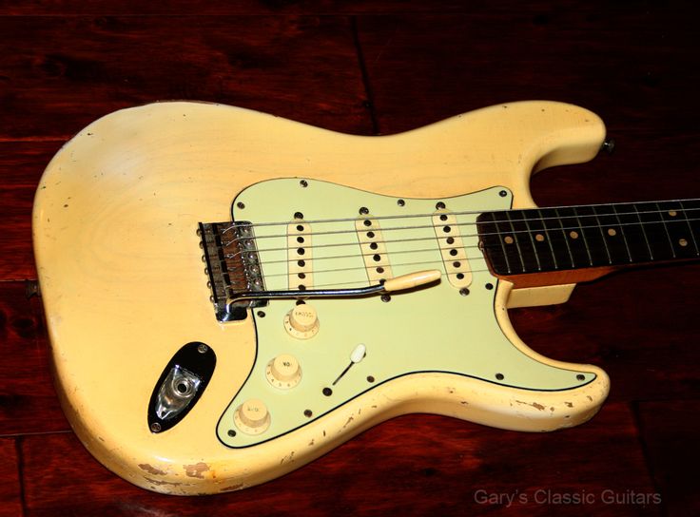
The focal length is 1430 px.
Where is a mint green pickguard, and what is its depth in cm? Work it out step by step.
Location: (371, 318)
Endpoints: (265, 284), (593, 375)
Span in the image = √((593 − 265)² + (375 − 284)²) = 340 px
Real span ≈ 27.3 cm
Depth = focal length × real span / span in the image = 1430 × 27.3 / 340 = 114.8 cm
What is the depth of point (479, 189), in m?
1.232
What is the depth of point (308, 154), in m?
1.211
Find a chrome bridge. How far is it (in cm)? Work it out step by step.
Location: (231, 266)
Endpoints: (224, 222), (239, 318)
Span in the image = √((239 − 224)² + (318 − 222)²) = 97 px
Real span ≈ 7.7 cm
Depth = focal length × real span / span in the image = 1430 × 7.7 / 97 = 113.5 cm
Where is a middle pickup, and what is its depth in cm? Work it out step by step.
Location: (373, 249)
Endpoints: (366, 215), (381, 279)
Span in the image = √((381 − 366)² + (279 − 215)²) = 66 px
Real span ≈ 5.4 cm
Depth = focal length × real span / span in the image = 1430 × 5.4 / 66 = 117.0 cm
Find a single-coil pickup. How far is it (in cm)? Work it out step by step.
Location: (452, 249)
Endpoints: (440, 210), (463, 286)
Span in the image = √((463 − 440)² + (286 − 210)²) = 79 px
Real span ≈ 6.6 cm
Depth = focal length × real span / span in the image = 1430 × 6.6 / 79 = 119.5 cm
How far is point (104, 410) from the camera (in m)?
1.066
